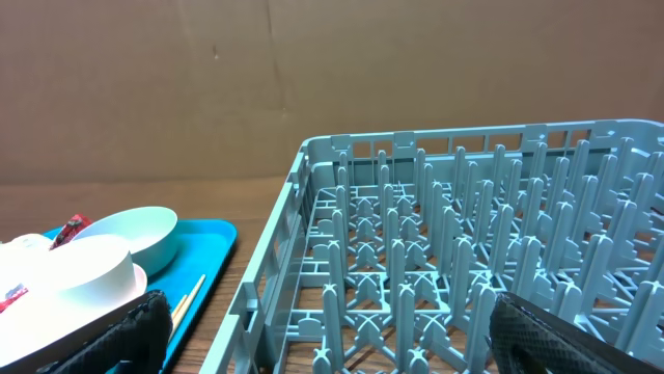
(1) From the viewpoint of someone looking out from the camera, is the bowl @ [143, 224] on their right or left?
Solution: Left.
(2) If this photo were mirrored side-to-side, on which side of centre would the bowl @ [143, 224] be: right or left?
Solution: Right.
